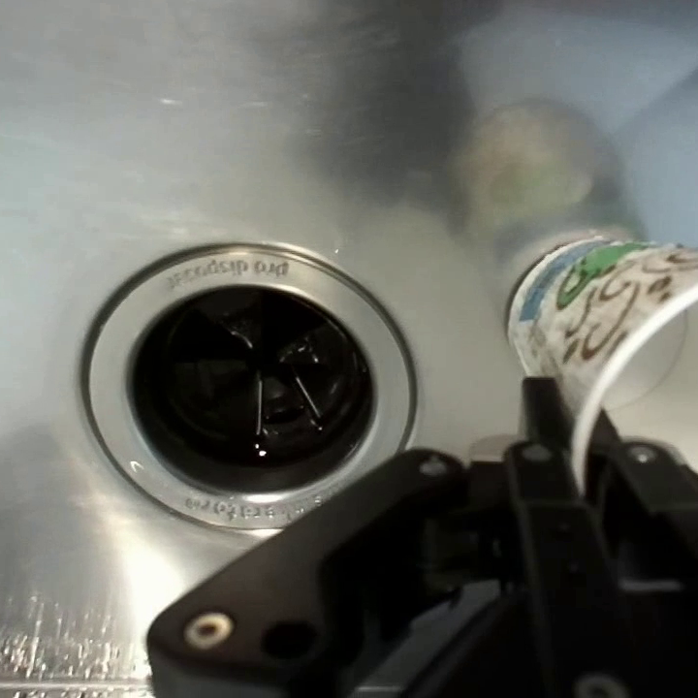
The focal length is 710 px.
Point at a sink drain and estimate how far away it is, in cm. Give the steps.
Location: (249, 371)
Opposite edges: (119, 463), (369, 297)
Size in the image = √((369 - 119)² + (463 - 297)²) = 300 px
Physical size ≈ 11.2 cm
Distance = focal length × physical size / size in the image = 710 × 11.2 / 300 = 26.5 cm
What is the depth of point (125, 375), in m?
0.249
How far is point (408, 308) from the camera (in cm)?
24.8
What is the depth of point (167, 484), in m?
0.269
